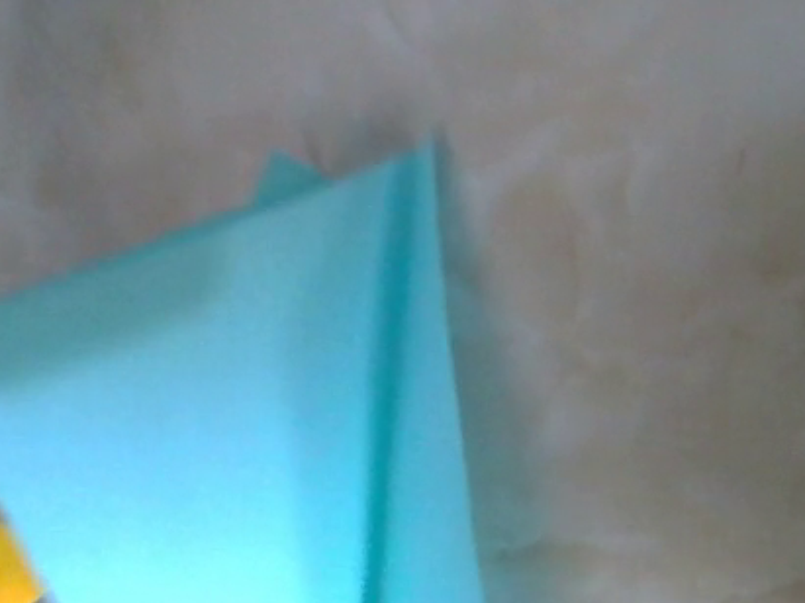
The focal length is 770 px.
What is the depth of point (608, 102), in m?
0.117
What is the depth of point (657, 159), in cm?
11.2
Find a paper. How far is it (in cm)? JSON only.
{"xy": [300, 359], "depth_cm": 14.1}
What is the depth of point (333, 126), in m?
0.160
